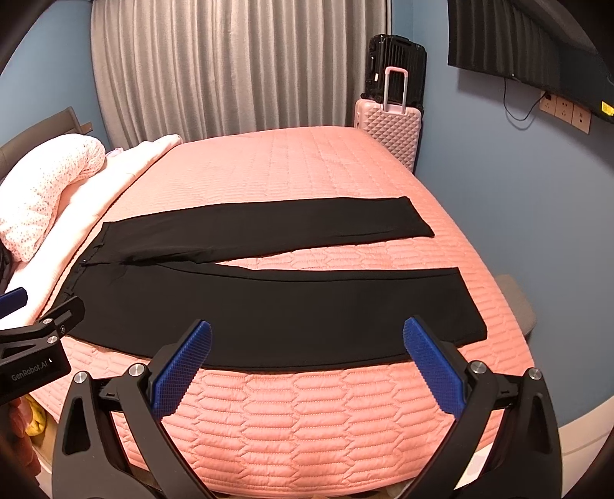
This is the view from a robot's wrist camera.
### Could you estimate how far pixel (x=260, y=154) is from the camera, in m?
Pixel (x=260, y=154) sits about 0.929 meters away.

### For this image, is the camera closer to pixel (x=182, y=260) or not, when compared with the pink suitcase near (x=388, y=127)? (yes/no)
yes

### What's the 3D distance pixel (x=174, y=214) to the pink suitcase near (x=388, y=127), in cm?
137.6 centimeters

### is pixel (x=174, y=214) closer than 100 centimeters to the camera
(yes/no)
yes

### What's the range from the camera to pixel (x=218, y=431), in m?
It's about 0.230 meters away.

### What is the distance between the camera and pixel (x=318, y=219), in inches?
About 22.1 inches.

